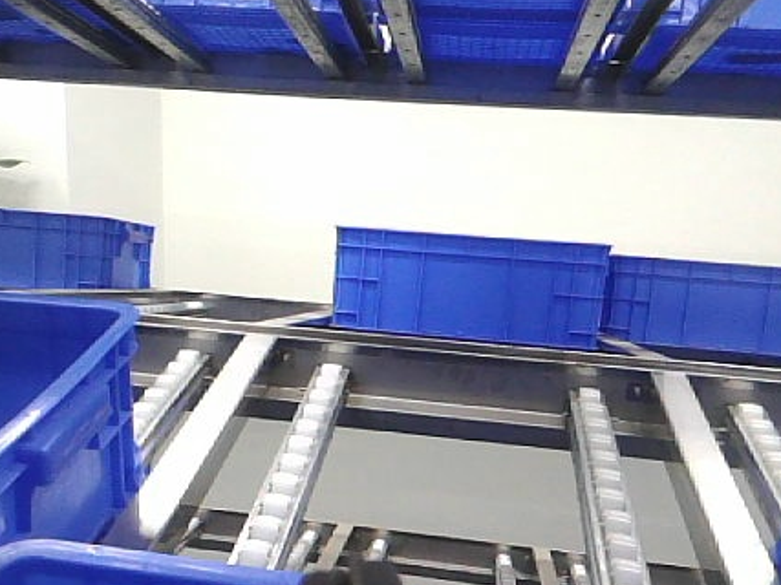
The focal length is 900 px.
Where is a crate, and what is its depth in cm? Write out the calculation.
Pixel: (524, 291)
Opposite edges: (336, 276), (602, 297)
Apparent span = √((602 − 336)² + (297 − 276)²) = 267 px
Real span ≈ 42.0 cm
Depth = focal length × real span ÷ apparent span = 900 × 42.0 ÷ 267 = 141.6 cm
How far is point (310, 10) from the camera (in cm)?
156.5
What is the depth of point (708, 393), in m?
1.031
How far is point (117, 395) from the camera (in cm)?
70.9
